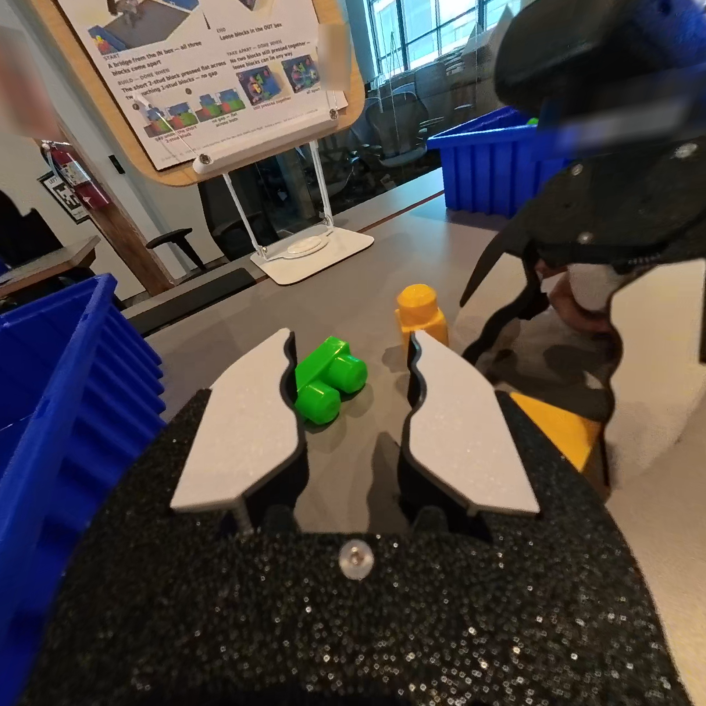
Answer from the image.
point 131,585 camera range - 4.9 cm
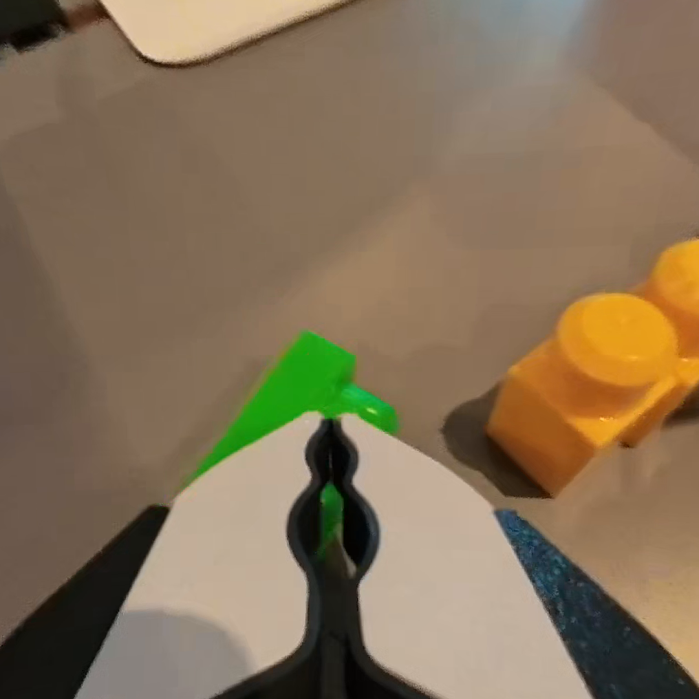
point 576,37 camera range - 30.9 cm
